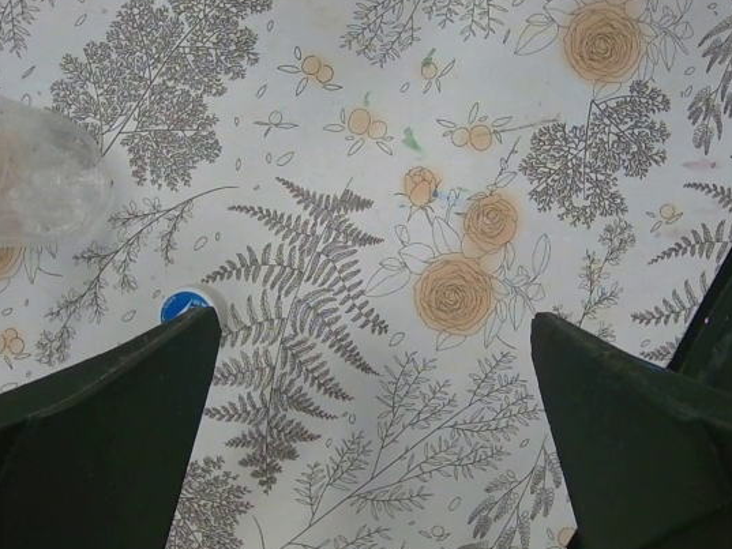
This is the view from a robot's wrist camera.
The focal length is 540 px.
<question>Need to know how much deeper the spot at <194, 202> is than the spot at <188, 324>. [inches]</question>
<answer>5.5 inches farther.</answer>
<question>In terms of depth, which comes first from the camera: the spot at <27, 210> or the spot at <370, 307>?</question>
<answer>That's the spot at <27, 210>.</answer>
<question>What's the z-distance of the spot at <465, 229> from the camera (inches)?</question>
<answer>The depth is 10.5 inches.</answer>
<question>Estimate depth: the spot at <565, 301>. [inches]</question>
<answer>The camera is 10.5 inches from the spot at <565, 301>.</answer>
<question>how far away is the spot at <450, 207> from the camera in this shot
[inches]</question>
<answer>It's about 10.5 inches away.</answer>
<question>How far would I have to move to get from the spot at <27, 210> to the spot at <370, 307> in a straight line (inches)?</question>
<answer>approx 6.2 inches</answer>
